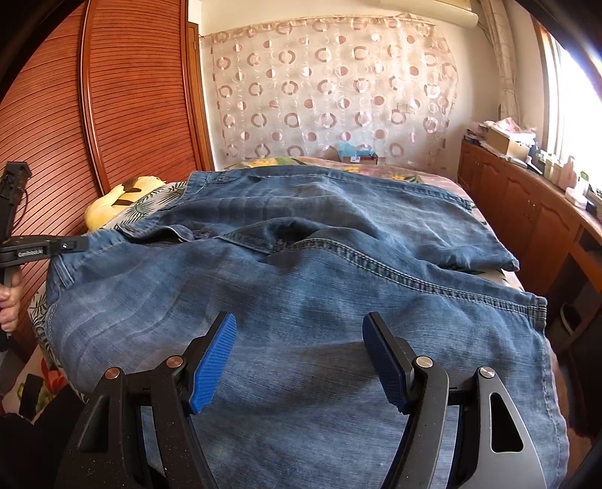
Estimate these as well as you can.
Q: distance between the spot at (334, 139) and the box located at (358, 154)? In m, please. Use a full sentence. The segment joining the spot at (334, 139) and the box located at (358, 154) has a length of 0.272m.
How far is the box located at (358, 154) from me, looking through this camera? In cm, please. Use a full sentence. The depth of the box located at (358, 154) is 172.3cm.
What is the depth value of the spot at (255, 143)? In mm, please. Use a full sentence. Looking through the camera, the spot at (255, 143) is about 2025mm away.
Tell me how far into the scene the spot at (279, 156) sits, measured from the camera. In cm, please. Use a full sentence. In camera coordinates, the spot at (279, 156) has a depth of 203.9cm.
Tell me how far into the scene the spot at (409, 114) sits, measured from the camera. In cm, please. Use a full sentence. The range from the camera to the spot at (409, 114) is 148.2cm.
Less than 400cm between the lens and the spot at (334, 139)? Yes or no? yes
